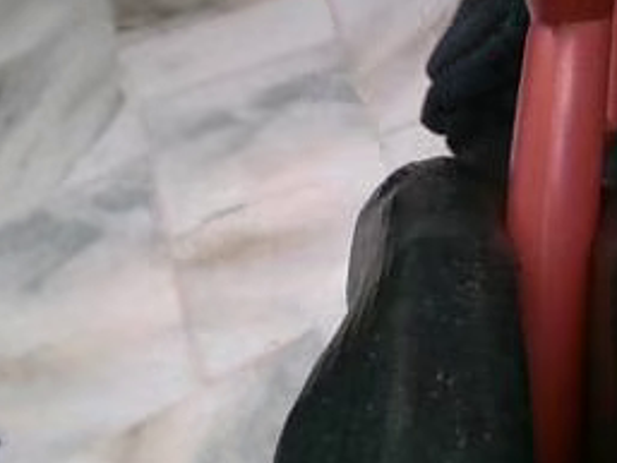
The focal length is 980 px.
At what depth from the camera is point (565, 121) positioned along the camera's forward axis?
7.1 centimetres

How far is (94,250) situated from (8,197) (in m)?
0.18

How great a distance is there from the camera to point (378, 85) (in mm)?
1163

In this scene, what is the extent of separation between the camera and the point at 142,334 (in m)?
1.12

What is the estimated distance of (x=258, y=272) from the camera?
1.10m

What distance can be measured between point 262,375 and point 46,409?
0.26 metres

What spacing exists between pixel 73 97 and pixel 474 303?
1.36 m

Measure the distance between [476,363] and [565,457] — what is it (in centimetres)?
1.3

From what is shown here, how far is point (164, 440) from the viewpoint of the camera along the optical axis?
1041 millimetres

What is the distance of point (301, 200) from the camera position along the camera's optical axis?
44.21 inches

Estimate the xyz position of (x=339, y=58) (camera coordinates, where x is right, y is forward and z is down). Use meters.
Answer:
(0.041, 1.209, -0.218)

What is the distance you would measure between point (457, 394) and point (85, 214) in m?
1.22

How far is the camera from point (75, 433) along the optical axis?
3.577 ft

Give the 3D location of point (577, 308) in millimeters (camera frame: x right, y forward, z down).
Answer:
(19, 68, 6)

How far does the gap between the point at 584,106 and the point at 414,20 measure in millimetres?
1155

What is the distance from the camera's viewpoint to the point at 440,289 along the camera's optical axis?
0.07 metres

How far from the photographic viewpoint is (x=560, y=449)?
6.8 centimetres

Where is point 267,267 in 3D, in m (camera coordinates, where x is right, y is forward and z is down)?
(-0.041, 1.095, 0.037)
